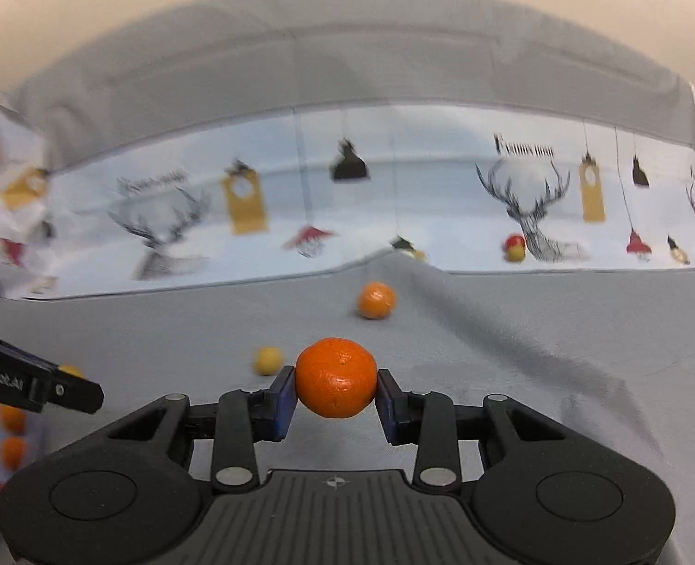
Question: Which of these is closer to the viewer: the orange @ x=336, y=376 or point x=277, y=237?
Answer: The closer one is the orange @ x=336, y=376.

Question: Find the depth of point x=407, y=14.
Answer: 41.0 centimetres from the camera.

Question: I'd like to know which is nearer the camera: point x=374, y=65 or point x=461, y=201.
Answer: point x=374, y=65

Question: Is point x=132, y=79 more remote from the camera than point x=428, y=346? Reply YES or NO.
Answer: YES

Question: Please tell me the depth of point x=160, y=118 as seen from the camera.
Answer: It's about 44.6 centimetres away.

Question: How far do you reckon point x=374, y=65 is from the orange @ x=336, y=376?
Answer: Close to 47.4 centimetres.

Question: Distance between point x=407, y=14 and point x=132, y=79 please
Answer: ~44.8 centimetres

